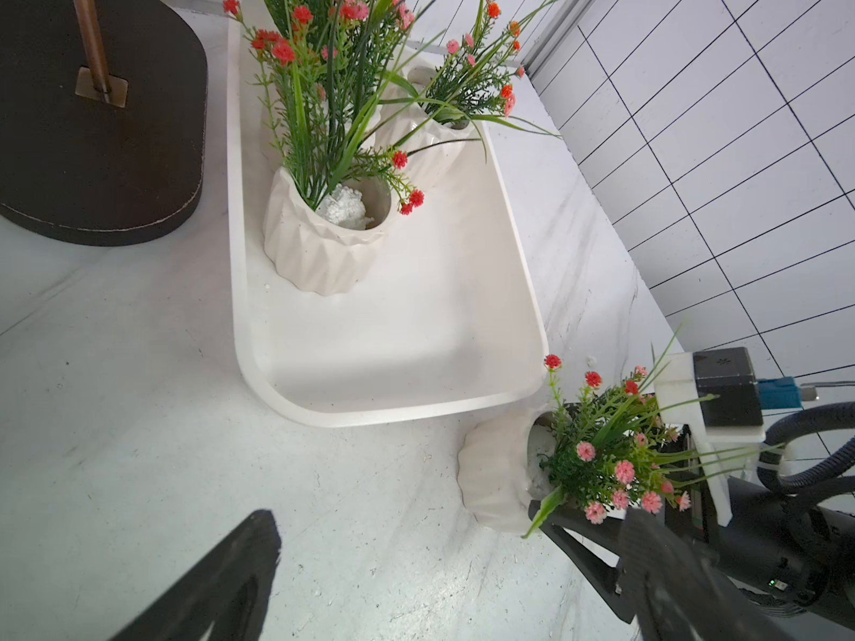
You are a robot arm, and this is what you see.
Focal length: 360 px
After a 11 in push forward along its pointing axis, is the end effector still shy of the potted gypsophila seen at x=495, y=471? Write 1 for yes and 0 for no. 0
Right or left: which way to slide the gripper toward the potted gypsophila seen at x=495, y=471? right
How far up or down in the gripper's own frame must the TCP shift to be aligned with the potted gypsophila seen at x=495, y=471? down 5.3 in
